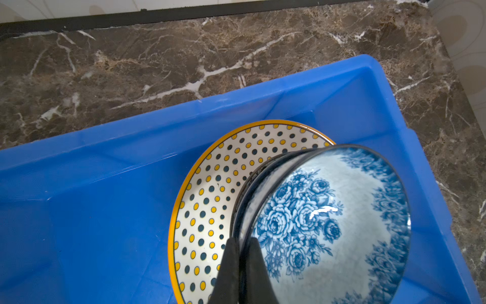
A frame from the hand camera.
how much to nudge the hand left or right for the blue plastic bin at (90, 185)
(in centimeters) Left by 16.0 centimeters.
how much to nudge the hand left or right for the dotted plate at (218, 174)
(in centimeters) Left by 2.1 centimeters.
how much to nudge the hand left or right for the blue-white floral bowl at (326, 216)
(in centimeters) Right by 6.9 centimeters.
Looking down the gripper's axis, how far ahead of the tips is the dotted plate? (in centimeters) 8.6 centimeters.
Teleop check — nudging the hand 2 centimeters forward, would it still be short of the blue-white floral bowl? Yep.
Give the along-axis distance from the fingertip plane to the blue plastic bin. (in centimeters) 8.9 centimeters.
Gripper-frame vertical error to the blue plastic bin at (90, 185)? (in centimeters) Down by 2.4 centimeters.
